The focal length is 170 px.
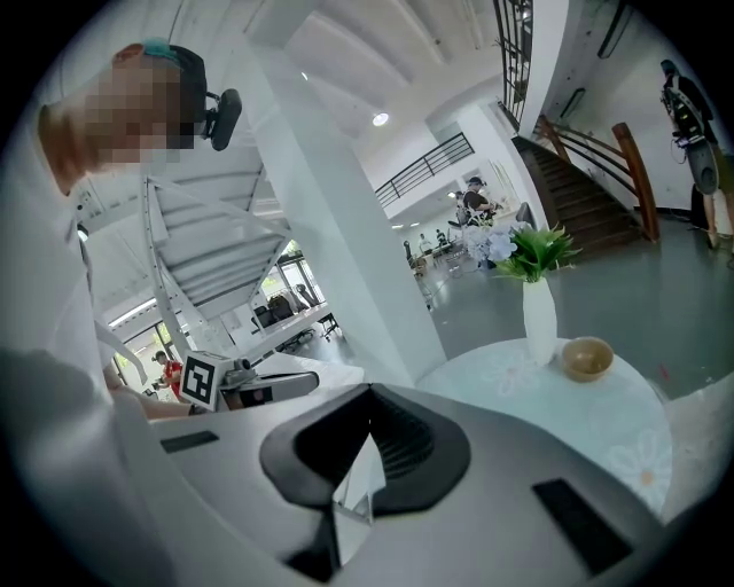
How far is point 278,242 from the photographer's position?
0.848 meters

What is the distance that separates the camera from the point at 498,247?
0.265m

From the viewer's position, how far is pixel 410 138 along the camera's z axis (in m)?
4.016

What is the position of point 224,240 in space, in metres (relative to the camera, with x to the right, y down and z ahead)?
(-0.574, -0.218, 0.552)

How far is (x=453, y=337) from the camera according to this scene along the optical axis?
4.742 ft

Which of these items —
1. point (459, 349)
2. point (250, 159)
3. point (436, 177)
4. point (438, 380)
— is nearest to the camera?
point (438, 380)

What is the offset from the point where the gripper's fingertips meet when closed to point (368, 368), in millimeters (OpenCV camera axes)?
(6, 209, 482)

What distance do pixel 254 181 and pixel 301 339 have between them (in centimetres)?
349.3

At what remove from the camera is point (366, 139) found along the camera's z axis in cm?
405.8

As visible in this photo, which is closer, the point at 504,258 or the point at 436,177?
the point at 504,258

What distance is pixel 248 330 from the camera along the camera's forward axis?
3.666 meters

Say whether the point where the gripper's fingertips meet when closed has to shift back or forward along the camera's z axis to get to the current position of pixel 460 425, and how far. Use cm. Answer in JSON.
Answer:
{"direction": "back", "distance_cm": 5.4}

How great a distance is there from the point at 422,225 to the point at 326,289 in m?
5.294

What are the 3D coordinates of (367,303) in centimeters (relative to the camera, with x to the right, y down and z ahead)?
(-0.4, 2.2, 46.0)

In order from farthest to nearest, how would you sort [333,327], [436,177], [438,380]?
[436,177] > [333,327] > [438,380]

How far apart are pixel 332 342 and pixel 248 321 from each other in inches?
97.43

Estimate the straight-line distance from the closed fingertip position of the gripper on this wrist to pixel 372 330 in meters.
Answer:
0.390

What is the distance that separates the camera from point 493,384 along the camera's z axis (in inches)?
13.27

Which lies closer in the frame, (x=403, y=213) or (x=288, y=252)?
(x=288, y=252)

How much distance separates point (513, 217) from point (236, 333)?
5728 millimetres

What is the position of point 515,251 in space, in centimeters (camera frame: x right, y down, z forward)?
(26.6, -7.9, 25.5)

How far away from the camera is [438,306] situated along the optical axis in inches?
86.76

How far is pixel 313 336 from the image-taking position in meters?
3.650

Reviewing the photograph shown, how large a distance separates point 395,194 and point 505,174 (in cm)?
380.3

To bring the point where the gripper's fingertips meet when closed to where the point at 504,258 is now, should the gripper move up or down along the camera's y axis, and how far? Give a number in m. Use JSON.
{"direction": "up", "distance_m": 0.120}

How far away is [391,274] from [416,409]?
0.467 meters

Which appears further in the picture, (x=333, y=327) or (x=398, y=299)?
(x=333, y=327)
